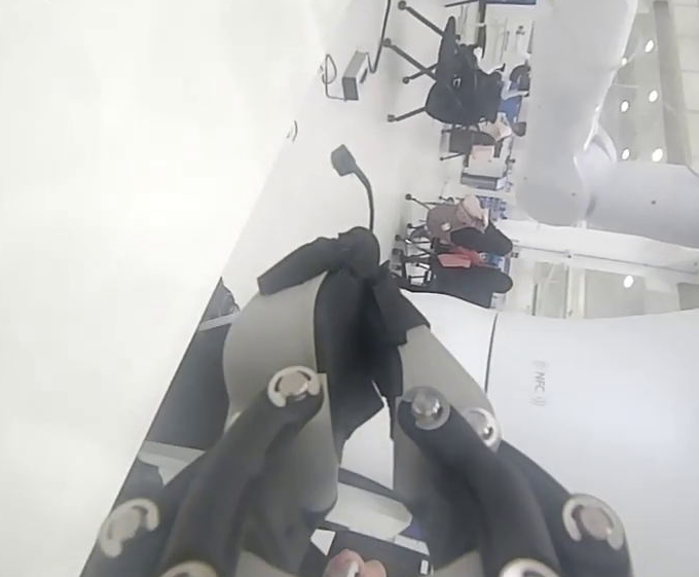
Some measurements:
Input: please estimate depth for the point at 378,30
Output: The point at 378,30 lies at roughly 2792mm from the camera.
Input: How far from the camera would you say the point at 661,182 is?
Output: Seen from the camera, the point at 661,182 lies at a depth of 470mm.
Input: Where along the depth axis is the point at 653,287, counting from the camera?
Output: Judging by eye, the point at 653,287 is 4345mm from the camera.
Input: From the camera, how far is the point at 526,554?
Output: The distance between the camera and the point at 526,554 comes out to 62mm.
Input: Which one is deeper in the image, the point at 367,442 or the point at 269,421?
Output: In terms of distance to the camera, between the point at 269,421 and the point at 367,442 the larger belongs to the point at 367,442.
